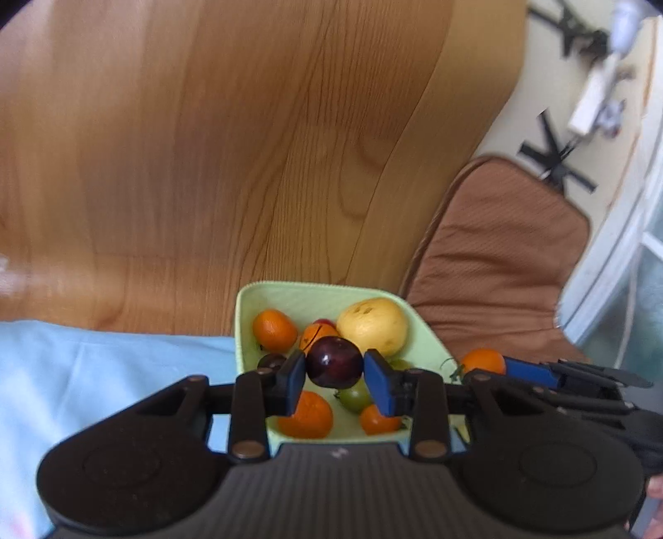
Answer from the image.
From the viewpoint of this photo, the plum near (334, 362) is 14.6 centimeters away.
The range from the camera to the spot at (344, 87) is 19.6 centimeters.
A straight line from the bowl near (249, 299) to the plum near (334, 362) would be 14.1 centimeters long.
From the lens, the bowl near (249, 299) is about 26.2 centimeters away.
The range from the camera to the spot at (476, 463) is 5.1 centimeters.
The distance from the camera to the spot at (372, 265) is 33.2 centimeters.
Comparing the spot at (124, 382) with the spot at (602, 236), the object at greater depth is the spot at (602, 236).
